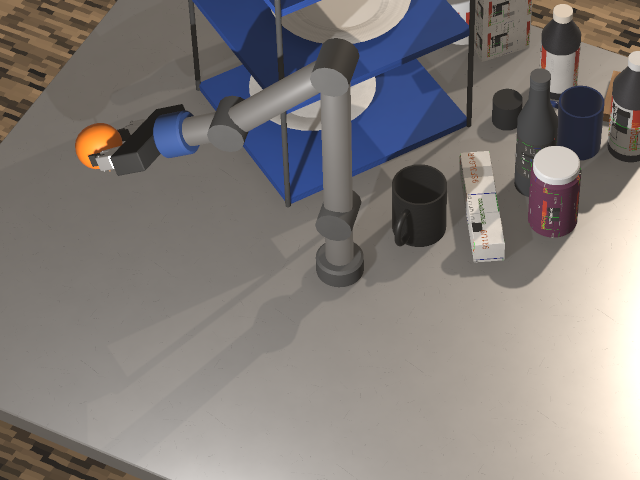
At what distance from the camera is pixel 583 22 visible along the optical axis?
16.347 ft

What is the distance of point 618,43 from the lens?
4.940 m

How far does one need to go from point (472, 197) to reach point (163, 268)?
0.472 metres

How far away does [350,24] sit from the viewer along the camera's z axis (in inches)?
143.11

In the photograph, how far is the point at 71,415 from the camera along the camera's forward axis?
135.24 inches

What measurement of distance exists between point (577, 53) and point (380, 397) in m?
0.675

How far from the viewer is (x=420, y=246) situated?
3.623 m

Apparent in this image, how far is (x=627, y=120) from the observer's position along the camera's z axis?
365.9 cm

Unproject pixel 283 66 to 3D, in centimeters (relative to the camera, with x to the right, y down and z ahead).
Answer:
(-5.2, -24.6, 346.0)

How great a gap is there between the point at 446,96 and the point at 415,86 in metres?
0.053

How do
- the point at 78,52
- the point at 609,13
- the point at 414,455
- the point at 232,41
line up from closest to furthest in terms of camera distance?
the point at 414,455
the point at 232,41
the point at 78,52
the point at 609,13

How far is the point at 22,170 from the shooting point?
374.6cm

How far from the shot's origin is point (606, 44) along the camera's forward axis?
194.45 inches

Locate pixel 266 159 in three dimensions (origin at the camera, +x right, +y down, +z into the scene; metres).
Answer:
(-0.082, -0.123, 3.731)

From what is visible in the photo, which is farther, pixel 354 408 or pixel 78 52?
pixel 78 52

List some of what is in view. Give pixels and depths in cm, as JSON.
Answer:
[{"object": "jar", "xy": [554, 191], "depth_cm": 354.6}, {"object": "bottle", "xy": [534, 128], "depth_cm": 357.5}]

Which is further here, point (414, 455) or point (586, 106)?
point (586, 106)

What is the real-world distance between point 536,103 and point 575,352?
36.9cm
